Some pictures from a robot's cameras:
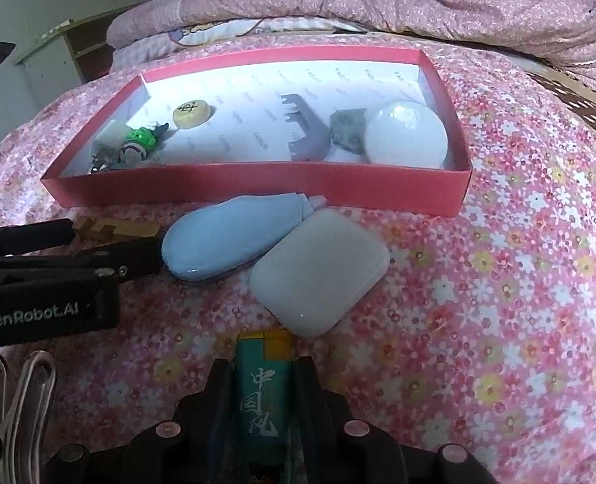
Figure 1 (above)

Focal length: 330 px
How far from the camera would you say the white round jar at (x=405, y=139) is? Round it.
14 cm
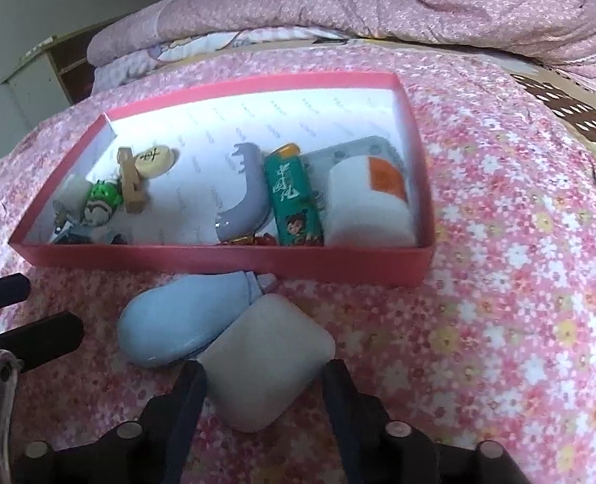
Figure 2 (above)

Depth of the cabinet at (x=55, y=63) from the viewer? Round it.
98 cm
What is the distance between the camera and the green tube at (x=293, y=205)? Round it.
17 cm
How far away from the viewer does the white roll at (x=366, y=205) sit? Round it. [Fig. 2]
13 cm
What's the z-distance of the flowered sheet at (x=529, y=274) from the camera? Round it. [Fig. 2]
14 cm
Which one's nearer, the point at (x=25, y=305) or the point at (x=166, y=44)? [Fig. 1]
the point at (x=25, y=305)
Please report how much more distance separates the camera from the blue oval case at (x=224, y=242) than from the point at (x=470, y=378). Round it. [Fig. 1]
4 cm
